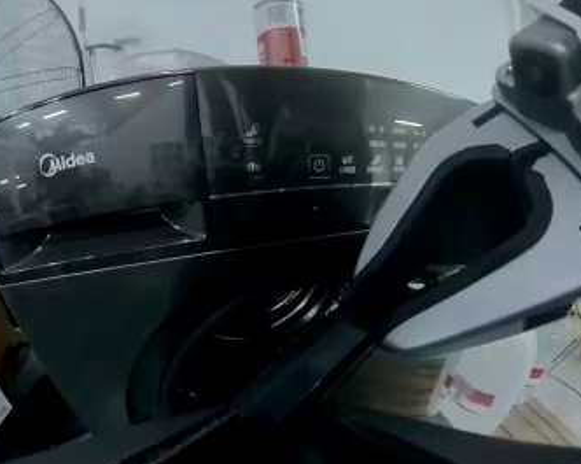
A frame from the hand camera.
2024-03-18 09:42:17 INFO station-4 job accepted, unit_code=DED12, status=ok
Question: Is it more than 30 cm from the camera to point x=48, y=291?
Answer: no

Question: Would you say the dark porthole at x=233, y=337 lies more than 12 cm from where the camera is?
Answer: yes

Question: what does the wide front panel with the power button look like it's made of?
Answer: it looks like glossy black plastic.

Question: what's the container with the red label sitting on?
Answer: on top of the washing machine

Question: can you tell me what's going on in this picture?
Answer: a close-up view of a dark midea front-loading washing machine, with a white and black gripper reaching in front of it and a wire fan guard in the back left corner.

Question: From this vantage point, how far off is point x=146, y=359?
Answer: ~22.5 cm

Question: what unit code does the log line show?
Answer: the unit code in the log is DED12.

